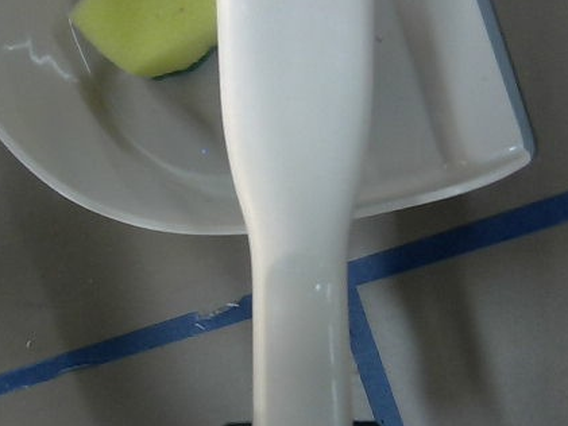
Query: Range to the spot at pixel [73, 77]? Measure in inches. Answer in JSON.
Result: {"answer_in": 9.5}
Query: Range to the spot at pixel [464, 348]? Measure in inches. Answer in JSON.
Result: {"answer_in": 9.0}
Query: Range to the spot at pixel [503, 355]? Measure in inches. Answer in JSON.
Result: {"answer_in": 8.9}
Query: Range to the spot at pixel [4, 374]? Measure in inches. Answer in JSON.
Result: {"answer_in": 11.5}
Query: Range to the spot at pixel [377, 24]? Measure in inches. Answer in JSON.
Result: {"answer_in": 8.9}
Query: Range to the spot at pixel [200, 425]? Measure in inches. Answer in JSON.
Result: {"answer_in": 10.3}
